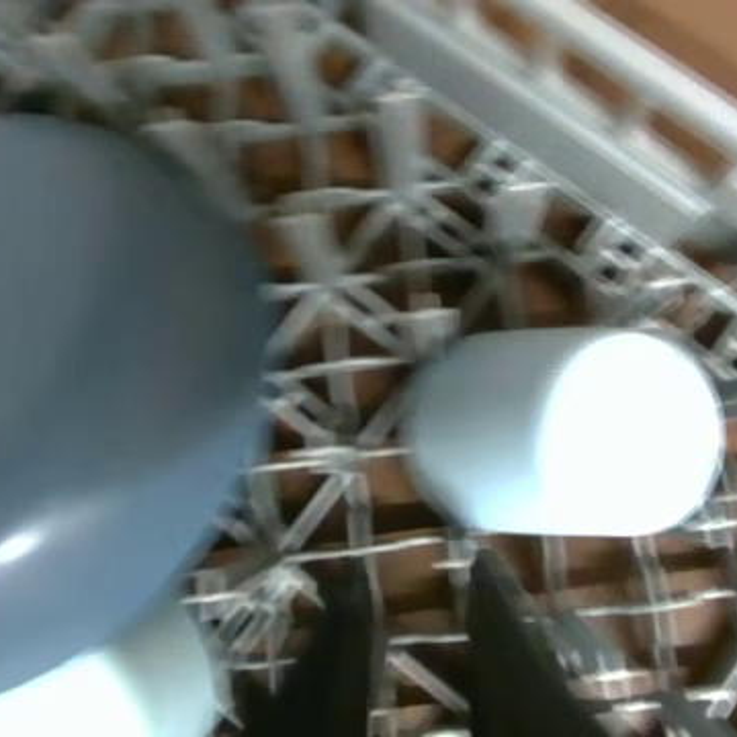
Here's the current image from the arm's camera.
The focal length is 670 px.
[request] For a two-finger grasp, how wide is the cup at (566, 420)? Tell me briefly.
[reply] Best guess: 6.2 cm.
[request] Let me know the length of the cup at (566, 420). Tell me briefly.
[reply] Around 10.7 cm long.
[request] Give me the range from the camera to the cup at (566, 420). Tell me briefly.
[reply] Estimated at 18.2 cm.
